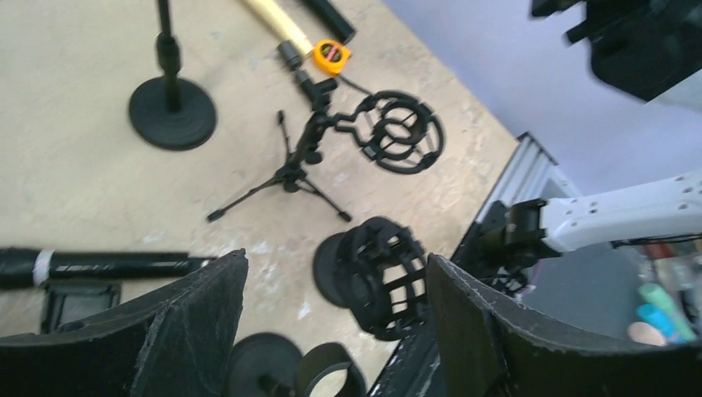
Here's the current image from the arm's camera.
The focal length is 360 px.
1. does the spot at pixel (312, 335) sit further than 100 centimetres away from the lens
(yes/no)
No.
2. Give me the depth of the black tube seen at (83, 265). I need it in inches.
14.6 inches.
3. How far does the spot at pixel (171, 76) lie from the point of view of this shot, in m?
0.403 metres.
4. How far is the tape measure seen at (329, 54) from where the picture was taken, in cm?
60.4 centimetres.
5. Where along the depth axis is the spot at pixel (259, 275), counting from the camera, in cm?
47.1 centimetres.
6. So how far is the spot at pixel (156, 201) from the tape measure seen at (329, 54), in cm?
36.1 centimetres.
